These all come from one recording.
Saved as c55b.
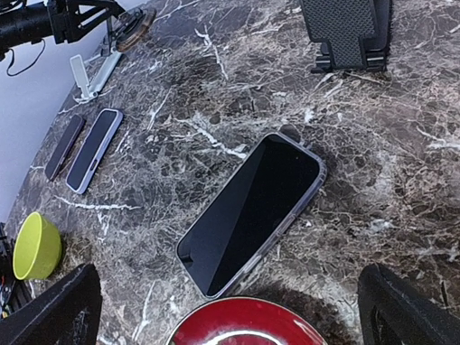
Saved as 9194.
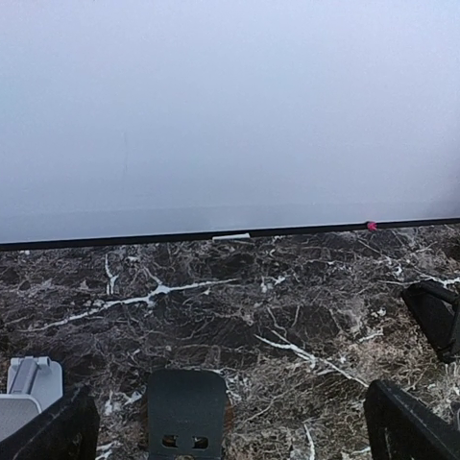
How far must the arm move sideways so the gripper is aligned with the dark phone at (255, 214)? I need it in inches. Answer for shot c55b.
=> Right 0.8 inches
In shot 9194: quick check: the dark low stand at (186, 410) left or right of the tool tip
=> Left
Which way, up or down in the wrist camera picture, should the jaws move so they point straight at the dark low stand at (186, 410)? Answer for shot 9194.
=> Down
